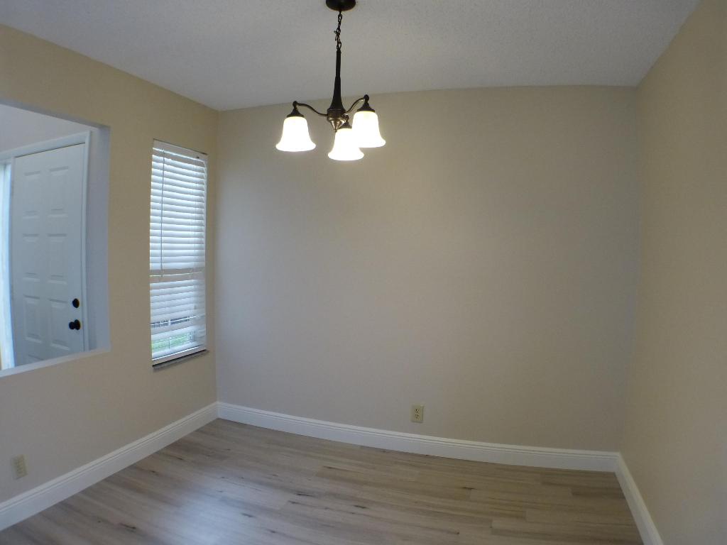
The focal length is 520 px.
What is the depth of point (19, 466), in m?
2.494
